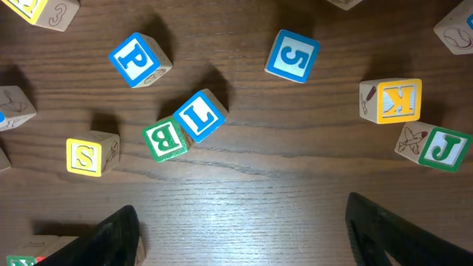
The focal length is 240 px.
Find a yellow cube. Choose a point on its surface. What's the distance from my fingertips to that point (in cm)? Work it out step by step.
Where the fingertips would meet: pixel (233, 219), depth ~ 9.5 cm
Yellow cube: pixel (92, 148), depth ~ 19.5 cm
Ahead = object depth - fingertip depth = 19.5 - 9.5 = 10.0 cm
Right of the fingertips ~ -11.5 cm
Down from the fingertips ~ -2.1 cm
Total distance = sqrt(ahead**2 + right**2 + down**2) = sqrt(10.0**2 + (-11.5)**2 + (-2.1)**2) = 15.4 cm
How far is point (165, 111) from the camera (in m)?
0.214
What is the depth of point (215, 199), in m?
0.231
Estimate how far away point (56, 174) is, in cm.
23.6
